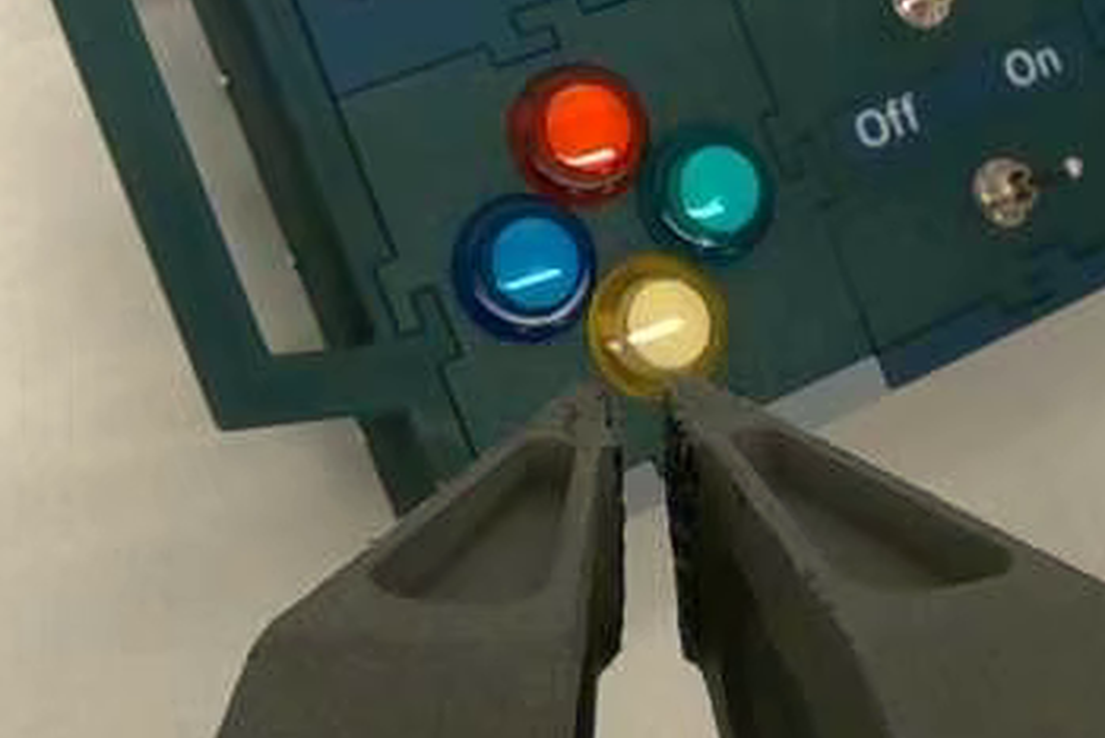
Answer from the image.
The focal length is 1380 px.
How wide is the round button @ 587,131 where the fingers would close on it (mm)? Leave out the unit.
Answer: 31
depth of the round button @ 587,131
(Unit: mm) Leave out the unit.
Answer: 309
